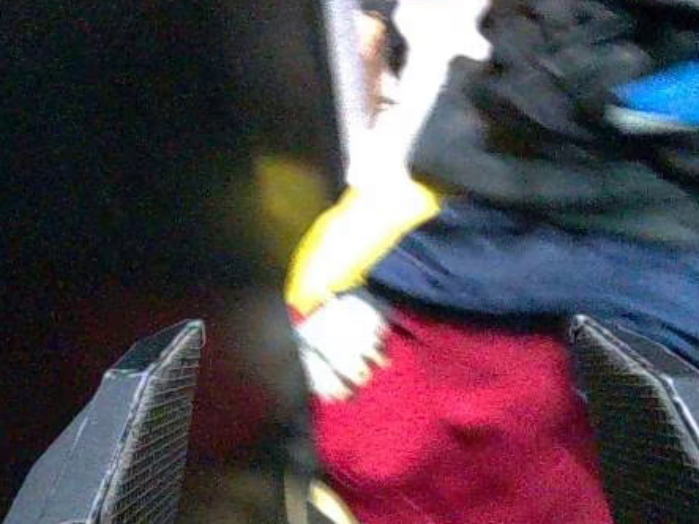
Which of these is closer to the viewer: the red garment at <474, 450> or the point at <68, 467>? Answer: The point at <68, 467>.
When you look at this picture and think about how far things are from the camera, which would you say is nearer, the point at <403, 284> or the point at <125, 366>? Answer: The point at <125, 366>.
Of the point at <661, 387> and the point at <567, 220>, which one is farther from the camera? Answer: The point at <567, 220>.
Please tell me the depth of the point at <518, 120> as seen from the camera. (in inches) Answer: ~10.8in.
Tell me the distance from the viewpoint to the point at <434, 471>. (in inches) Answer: ~8.8in.
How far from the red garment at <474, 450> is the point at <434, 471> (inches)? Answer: ~0.6in.
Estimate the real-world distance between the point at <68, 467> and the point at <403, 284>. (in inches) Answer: ~7.8in.
